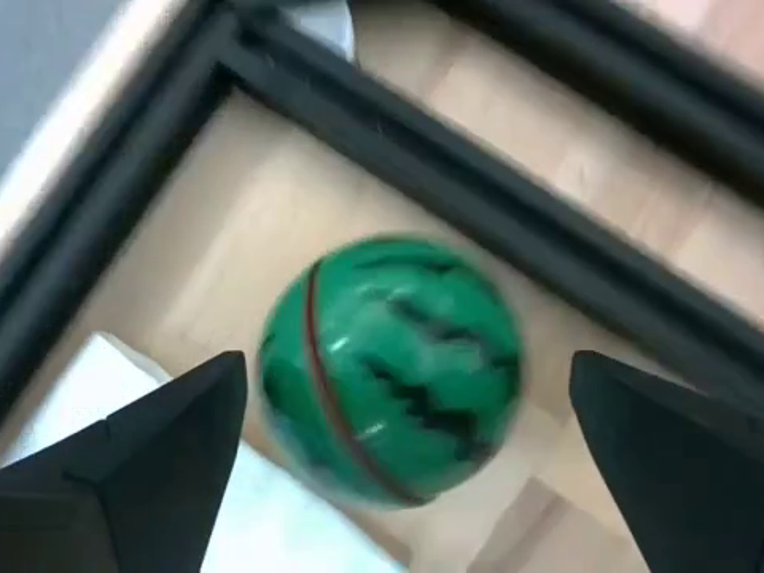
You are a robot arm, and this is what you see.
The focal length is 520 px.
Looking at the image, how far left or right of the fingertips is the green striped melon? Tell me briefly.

Maybe 0.7cm to the left.

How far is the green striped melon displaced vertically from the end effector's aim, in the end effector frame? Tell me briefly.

Roughly 0.3cm up.

